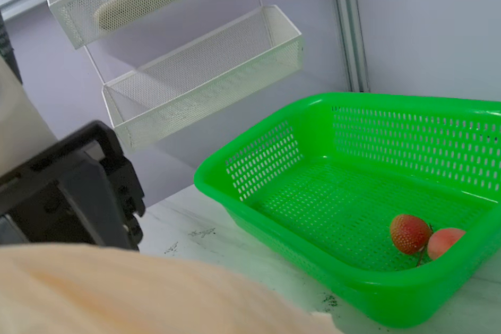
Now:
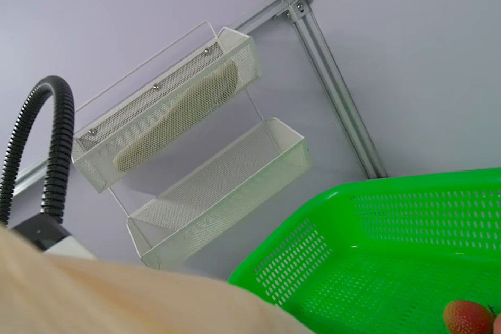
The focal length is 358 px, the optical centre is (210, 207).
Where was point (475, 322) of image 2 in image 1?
[415, 234]
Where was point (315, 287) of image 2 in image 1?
[280, 187]
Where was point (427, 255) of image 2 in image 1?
[388, 175]
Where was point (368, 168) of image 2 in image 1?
[354, 84]
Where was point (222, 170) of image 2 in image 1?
[209, 53]
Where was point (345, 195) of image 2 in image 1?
[328, 104]
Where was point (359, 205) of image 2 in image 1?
[338, 116]
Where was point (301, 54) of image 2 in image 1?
out of view
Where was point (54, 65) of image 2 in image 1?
out of view
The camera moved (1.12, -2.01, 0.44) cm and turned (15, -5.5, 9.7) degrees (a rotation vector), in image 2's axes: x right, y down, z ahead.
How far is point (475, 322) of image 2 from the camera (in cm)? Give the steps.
Same point in image 1: (415, 234)
Lens distortion: small, but non-square pixels can throw off triangulation
Estimated depth ≈ 32.7 cm
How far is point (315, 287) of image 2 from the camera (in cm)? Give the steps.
Same point in image 1: (280, 187)
Lens distortion: small, but non-square pixels can throw off triangulation
Estimated depth ≈ 55.5 cm
